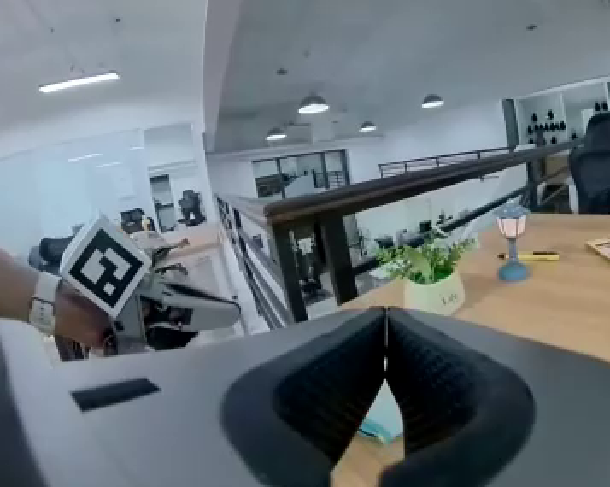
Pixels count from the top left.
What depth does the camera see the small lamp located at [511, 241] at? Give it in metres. ~0.451 m
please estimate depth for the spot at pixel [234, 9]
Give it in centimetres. ~119.9 cm
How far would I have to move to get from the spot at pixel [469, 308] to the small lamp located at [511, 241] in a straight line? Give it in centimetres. ~18.4 cm
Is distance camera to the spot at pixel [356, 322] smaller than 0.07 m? no
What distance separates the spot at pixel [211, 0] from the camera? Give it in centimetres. ~110.2 cm
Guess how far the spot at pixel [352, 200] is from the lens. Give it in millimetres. ~691 mm
